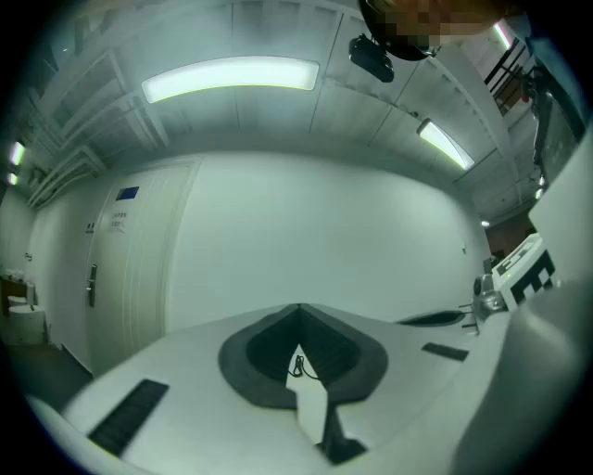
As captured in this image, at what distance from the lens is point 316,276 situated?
2.370 ft

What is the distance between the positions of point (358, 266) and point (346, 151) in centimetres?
109.2

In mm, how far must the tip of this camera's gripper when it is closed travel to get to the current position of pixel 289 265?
613

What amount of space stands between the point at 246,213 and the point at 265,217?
11.2 centimetres

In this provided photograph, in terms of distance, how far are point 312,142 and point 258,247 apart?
41.71 inches

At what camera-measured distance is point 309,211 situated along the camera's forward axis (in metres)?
0.852

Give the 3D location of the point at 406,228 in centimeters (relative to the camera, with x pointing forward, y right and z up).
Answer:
(102.6, 93.7, 6.5)

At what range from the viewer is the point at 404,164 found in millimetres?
1428

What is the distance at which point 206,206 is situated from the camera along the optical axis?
28.16 inches

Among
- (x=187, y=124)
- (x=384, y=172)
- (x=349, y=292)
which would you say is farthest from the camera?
(x=384, y=172)

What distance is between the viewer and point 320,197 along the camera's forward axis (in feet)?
2.988

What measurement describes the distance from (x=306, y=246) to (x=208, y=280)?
0.531 m

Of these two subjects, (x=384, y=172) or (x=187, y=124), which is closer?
(x=187, y=124)

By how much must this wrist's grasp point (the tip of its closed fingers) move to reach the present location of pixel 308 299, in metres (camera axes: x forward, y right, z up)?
(0.562, 0.046, -0.266)

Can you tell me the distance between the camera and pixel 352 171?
1.101 m

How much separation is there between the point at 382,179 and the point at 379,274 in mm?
917

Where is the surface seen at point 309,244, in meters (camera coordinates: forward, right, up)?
(0.777, 0.065, -0.046)

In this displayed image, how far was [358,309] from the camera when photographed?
706 millimetres

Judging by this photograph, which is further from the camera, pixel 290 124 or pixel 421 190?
pixel 421 190

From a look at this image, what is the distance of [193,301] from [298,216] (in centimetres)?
72.1

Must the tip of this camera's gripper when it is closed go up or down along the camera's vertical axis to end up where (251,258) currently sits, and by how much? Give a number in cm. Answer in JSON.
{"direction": "down", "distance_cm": 5.9}

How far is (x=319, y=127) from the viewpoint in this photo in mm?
1080

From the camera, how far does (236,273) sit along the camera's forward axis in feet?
2.098

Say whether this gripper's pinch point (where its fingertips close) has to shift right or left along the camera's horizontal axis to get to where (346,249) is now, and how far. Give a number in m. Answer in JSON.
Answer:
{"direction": "right", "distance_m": 0.287}

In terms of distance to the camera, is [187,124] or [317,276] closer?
[317,276]

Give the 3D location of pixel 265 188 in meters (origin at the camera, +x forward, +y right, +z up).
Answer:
(0.840, -0.201, 0.298)

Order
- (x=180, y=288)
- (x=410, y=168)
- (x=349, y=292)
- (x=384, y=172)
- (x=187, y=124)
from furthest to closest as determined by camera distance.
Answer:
(x=410, y=168)
(x=384, y=172)
(x=187, y=124)
(x=349, y=292)
(x=180, y=288)
